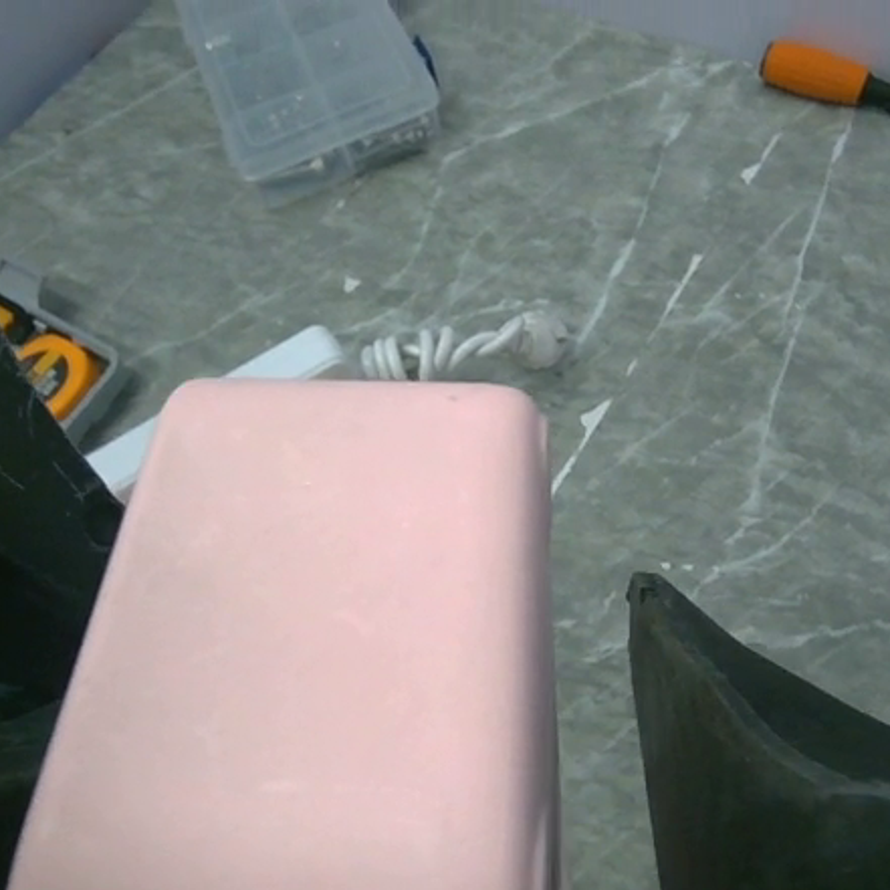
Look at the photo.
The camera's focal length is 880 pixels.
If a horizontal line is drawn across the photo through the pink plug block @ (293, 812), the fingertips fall above it.
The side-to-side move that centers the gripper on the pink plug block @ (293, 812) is 1.0 cm left.
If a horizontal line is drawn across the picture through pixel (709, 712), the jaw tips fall above it.
